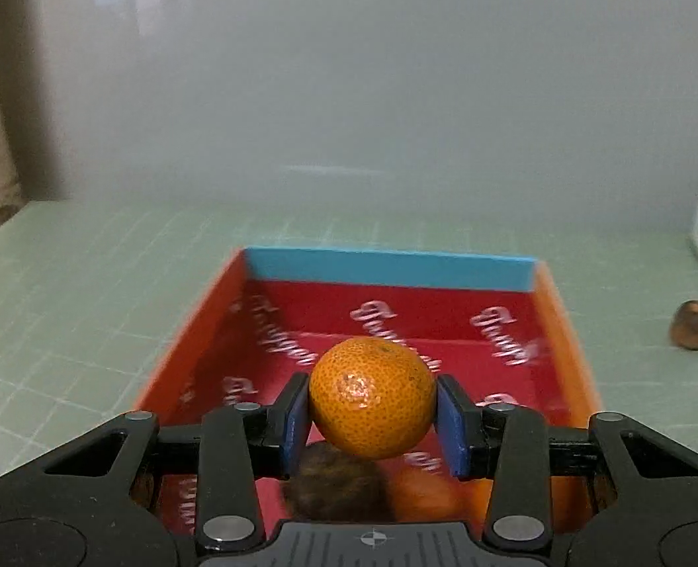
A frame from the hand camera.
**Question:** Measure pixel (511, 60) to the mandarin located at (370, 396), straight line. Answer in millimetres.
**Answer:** approximately 368 millimetres

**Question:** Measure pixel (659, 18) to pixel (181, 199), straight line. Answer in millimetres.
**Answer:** approximately 531 millimetres

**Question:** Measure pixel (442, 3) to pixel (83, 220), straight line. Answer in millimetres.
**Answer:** approximately 411 millimetres

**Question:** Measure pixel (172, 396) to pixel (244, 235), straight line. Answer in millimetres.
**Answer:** approximately 239 millimetres

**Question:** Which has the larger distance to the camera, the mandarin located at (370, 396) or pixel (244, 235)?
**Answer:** pixel (244, 235)

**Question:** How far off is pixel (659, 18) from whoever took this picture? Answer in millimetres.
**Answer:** approximately 329 millimetres

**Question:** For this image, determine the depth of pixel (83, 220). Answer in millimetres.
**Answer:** approximately 464 millimetres

